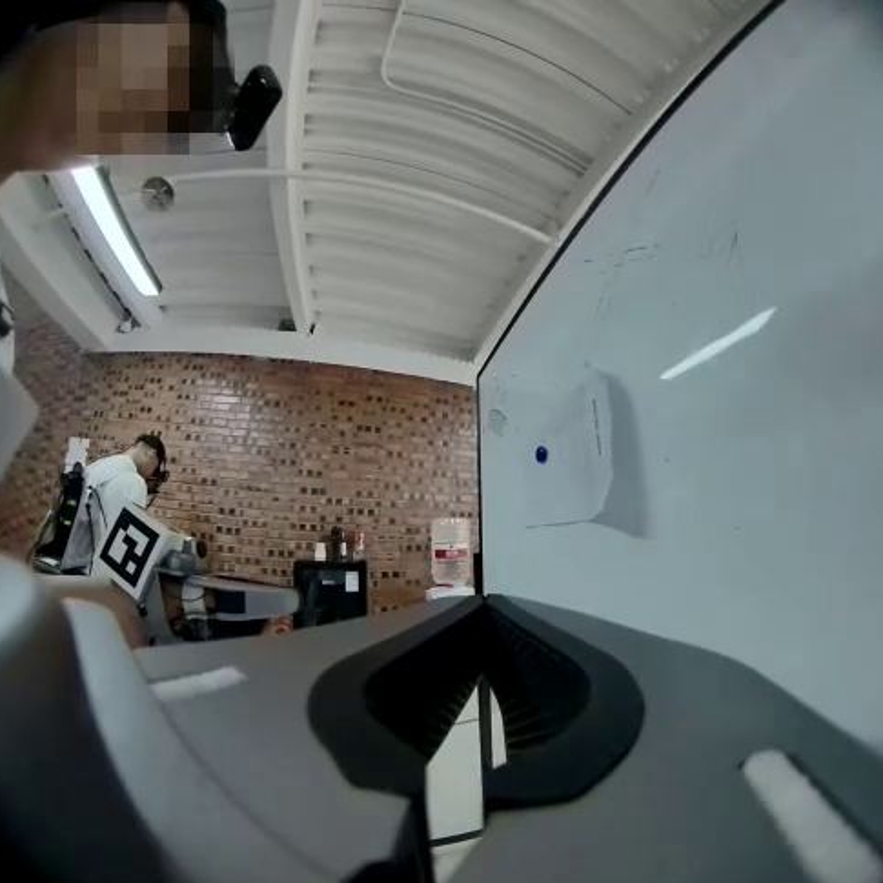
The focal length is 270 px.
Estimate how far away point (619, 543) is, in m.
0.269
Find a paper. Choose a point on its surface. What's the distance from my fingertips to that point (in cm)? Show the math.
Where the fingertips would meet: pixel (467, 592), depth: about 10.7 cm
Paper: pixel (568, 454), depth: about 36.5 cm
Ahead = object depth - fingertip depth = 36.5 - 10.7 = 25.8 cm
Right of the fingertips: about 12.2 cm
Down from the fingertips: about -6.5 cm
Straight-line distance = sqrt(ahead^2 + right^2 + down^2) = sqrt(25.8^2 + 12.2^2 + (-6.5)^2) = 29.3 cm
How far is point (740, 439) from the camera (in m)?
0.158
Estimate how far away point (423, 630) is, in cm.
7.6
